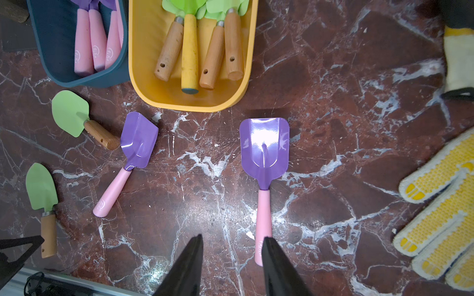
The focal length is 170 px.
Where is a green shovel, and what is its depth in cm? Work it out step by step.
Pixel: (40, 184)
Edges: (35, 162), (55, 253)
Size in the image = √((55 − 35)² + (253 − 162)²) = 93 px
Real size ≈ 19.3 cm
Distance from the camera = focal length × real size / size in the image = 170 × 19.3 / 93 = 35.3 cm
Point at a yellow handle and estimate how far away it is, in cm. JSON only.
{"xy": [190, 67], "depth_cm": 23.8}
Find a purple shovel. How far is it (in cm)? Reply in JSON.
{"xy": [264, 133], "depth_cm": 23.7}
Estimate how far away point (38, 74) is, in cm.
35.2
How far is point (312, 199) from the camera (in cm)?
24.9
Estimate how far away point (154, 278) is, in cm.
33.3
